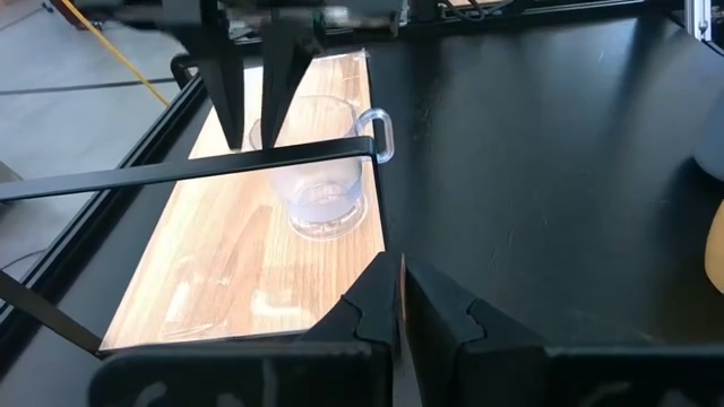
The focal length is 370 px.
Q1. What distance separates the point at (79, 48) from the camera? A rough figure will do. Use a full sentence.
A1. The camera sees the point at (79, 48) at a depth of 333cm.

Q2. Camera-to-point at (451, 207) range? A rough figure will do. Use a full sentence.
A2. The camera is separated from the point at (451, 207) by 33cm.

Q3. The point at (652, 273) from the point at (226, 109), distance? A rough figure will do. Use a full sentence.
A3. The direct distance between the point at (652, 273) and the point at (226, 109) works out to 31cm.

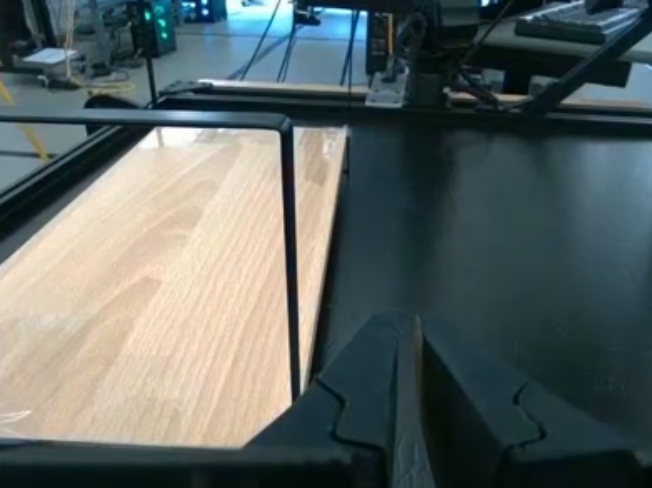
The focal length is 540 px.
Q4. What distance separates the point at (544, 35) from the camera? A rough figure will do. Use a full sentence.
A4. The camera sees the point at (544, 35) at a depth of 92cm.

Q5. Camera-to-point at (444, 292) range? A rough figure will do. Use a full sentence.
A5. The camera is separated from the point at (444, 292) by 37cm.

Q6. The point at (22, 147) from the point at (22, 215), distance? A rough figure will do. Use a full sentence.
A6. The direct distance between the point at (22, 147) and the point at (22, 215) works out to 280cm.

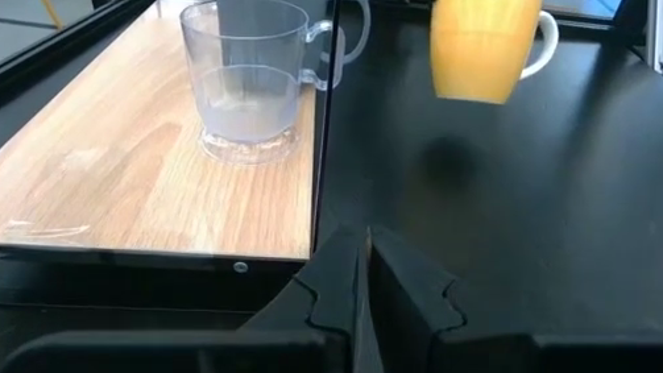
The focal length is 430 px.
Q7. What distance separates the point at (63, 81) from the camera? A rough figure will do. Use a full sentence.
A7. The camera sees the point at (63, 81) at a depth of 43cm.

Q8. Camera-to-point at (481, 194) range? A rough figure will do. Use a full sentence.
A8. The camera is separated from the point at (481, 194) by 32cm.

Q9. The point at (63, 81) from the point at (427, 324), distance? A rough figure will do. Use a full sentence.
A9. The direct distance between the point at (63, 81) and the point at (427, 324) works out to 49cm.

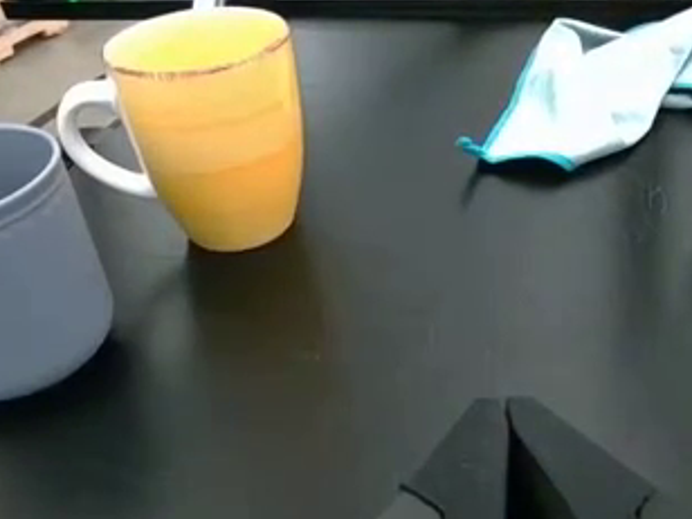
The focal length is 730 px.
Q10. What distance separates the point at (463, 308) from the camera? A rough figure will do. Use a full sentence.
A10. The camera sees the point at (463, 308) at a depth of 33cm.

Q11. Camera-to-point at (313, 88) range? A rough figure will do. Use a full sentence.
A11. The camera is separated from the point at (313, 88) by 56cm.

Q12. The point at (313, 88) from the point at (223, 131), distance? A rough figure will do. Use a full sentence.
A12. The direct distance between the point at (313, 88) and the point at (223, 131) works out to 23cm.

